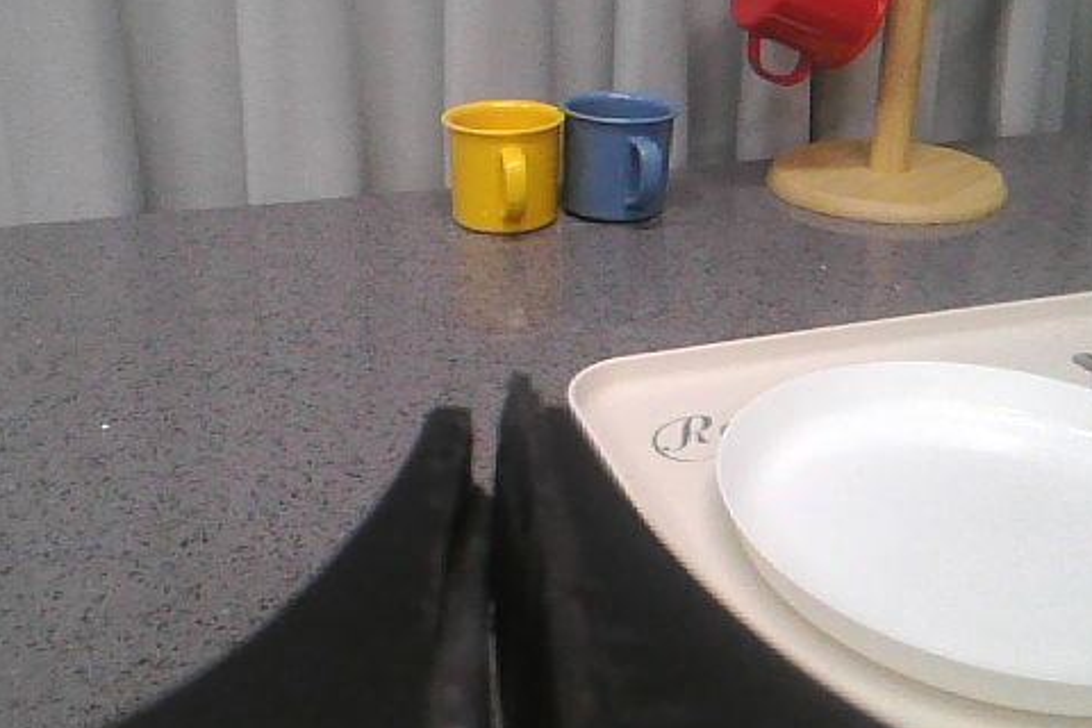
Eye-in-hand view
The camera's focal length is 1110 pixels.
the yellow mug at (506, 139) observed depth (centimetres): 66.5
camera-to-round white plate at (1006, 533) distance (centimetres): 39.2
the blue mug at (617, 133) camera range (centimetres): 68.5
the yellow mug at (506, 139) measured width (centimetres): 6.7
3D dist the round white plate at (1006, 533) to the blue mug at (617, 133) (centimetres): 35.3
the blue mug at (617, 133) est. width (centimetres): 6.7
